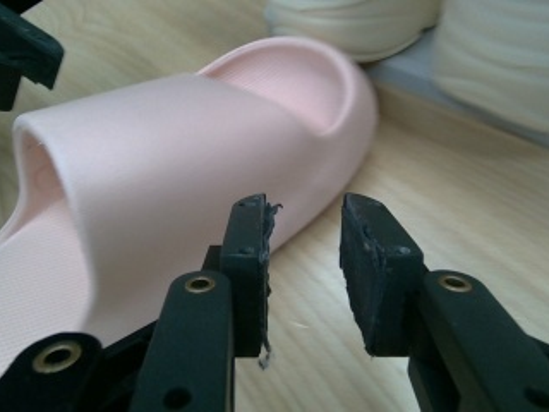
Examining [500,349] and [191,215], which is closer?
[500,349]

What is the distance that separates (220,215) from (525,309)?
11.2 centimetres

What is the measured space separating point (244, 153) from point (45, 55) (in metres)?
0.123

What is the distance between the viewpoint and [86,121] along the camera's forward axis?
0.400 feet

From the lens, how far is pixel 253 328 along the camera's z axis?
77 mm

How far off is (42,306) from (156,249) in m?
0.066

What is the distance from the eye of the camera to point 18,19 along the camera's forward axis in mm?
178

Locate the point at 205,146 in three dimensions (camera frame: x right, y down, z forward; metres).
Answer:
(-0.023, -0.020, 0.126)

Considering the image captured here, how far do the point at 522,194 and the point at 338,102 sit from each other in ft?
0.278

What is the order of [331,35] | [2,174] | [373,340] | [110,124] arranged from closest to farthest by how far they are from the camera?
[373,340] < [110,124] < [331,35] < [2,174]

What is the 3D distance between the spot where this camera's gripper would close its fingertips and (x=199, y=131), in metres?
0.049

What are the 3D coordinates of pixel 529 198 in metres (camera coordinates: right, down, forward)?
(0.104, -0.003, 0.151)

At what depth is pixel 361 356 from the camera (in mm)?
136

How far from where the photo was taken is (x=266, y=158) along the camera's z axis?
0.135m

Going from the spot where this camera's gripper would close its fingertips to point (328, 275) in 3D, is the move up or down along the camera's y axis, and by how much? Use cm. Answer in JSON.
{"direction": "down", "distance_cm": 2.2}

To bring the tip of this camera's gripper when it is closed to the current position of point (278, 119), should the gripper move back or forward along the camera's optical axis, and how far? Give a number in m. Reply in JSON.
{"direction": "forward", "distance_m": 0.025}

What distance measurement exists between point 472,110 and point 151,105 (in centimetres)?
14.8

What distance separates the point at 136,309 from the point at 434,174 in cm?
13.5

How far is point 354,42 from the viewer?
0.180m

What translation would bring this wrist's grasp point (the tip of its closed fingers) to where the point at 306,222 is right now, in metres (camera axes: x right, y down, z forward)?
(0.005, 0.001, 0.051)

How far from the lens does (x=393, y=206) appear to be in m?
0.164

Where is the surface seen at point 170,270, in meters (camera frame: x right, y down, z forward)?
(-0.034, 0.021, 0.121)

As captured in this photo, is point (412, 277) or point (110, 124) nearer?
point (412, 277)

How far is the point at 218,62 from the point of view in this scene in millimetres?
190

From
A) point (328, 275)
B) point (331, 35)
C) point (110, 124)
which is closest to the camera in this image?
point (110, 124)

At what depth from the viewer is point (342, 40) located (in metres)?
0.180
